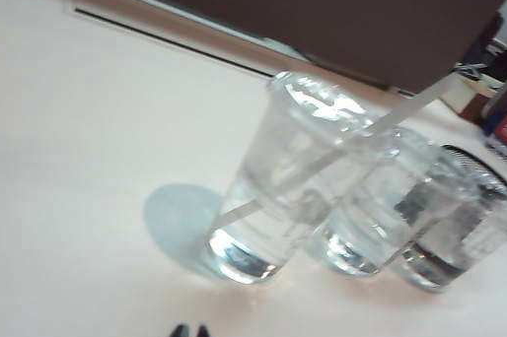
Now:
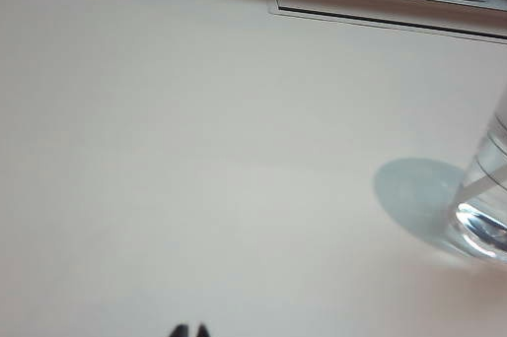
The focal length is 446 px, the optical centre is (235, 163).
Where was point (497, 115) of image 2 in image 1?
[245, 161]
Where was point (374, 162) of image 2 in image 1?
[147, 186]
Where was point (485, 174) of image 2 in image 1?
[233, 208]
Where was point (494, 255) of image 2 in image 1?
[235, 277]
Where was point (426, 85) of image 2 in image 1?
[204, 113]
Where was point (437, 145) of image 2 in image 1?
[205, 172]
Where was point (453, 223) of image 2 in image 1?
[207, 247]
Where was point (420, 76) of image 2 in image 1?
[201, 103]
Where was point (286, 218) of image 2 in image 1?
[47, 245]
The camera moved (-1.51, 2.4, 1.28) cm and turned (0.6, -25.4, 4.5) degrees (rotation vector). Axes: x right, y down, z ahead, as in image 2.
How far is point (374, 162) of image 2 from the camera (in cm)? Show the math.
Same point in image 1: (147, 186)
Lens distortion: small
Without the rotation = (147, 186) rotated by (-0.6, 25.4, -4.5) degrees = (350, 190)
Disparity in y = 190 - 162 = 28 px
Pixels from centre = 190 - 163 = 27 px
Depth = (focal length * move down - pixels from centre * move ahead) / disparity = (446 * 2.4 - 27 * 1.28) / 28 = (1070.4 - 34.56) / 28 = 1035.84 / 28 = 37.0 cm
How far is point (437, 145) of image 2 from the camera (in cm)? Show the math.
Same point in image 1: (205, 172)
Lens distortion: small
Without the rotation = (205, 172) rotated by (-0.6, 25.4, -4.5) degrees = (412, 172)
Disparity in y = 172 - 145 = 27 px
Pixels from centre = 172 - 163 = 9 px
Depth = (focal length * move down - pixels from centre * move ahead) / disparity = (446 * 2.4 - 9 * 1.28) / 27 = (1070.4 - 11.52) / 27 = 1058.88 / 27 = 39.2 cm
